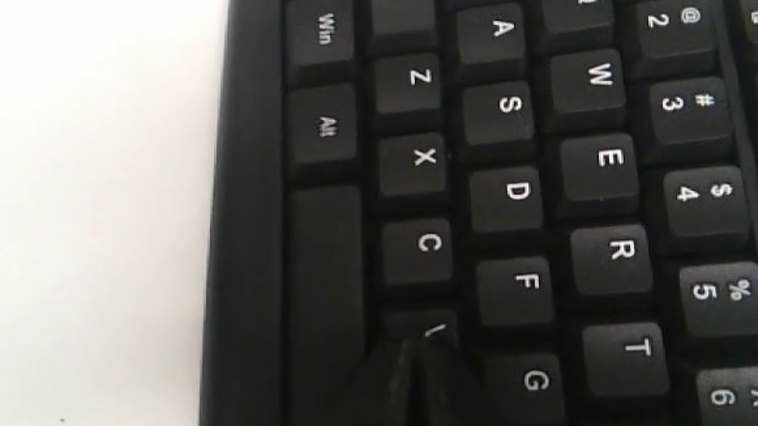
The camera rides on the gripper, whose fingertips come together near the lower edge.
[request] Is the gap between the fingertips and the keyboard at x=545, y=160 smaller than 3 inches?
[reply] Yep.
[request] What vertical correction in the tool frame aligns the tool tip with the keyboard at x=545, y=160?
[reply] 1.6 inches up.
